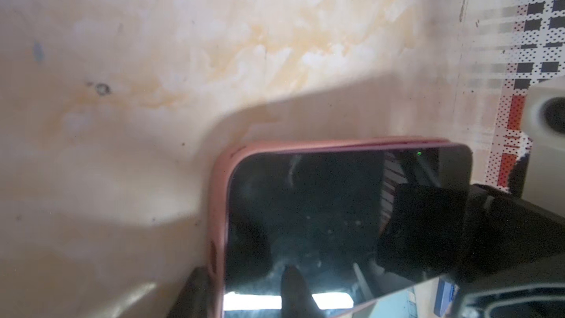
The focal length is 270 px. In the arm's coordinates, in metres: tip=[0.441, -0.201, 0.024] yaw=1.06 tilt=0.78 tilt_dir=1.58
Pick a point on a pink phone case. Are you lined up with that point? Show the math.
Pink phone case: at (217, 225)
Going straight down, the gripper lands at: (242, 286)
Offset right in the image ≈ -0.008 m
Offset up in the image ≈ 0.022 m
Image right, in the arm's axes = (cos(yaw), sin(yaw)) = (cos(1.06), sin(1.06)) = (0.489, 0.872)
Image up, in the arm's axes = (-sin(yaw), cos(yaw)) = (-0.872, 0.489)
Move = offset right * image right + offset up * image up = -0.008 * (0.489, 0.872) + 0.022 * (-0.872, 0.489) = (-0.023, 0.004) m
Target = tip + move = (0.441, -0.201) + (-0.023, 0.004) = (0.418, -0.197) m
Distance to move = sqrt((-0.023)^2 + 0.004^2) = 0.023 m
Lined up (within 0.02 m)? 0.023 >= 0.02, so no
